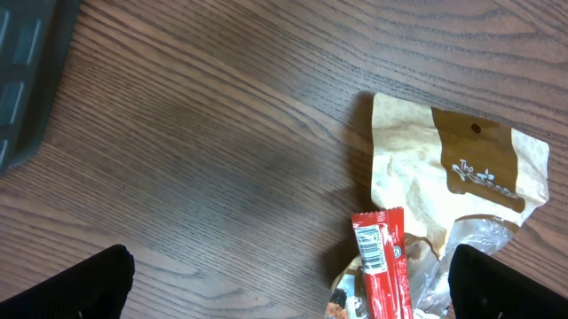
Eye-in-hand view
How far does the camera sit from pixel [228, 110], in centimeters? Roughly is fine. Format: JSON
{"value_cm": 21}
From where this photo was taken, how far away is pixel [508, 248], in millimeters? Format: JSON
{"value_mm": 247}
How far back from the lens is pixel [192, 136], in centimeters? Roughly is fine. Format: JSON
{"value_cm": 22}
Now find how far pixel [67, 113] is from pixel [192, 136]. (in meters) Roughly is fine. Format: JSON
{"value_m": 0.09}
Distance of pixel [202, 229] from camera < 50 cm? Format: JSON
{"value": true}
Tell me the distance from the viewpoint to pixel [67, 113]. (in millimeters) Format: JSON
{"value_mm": 208}
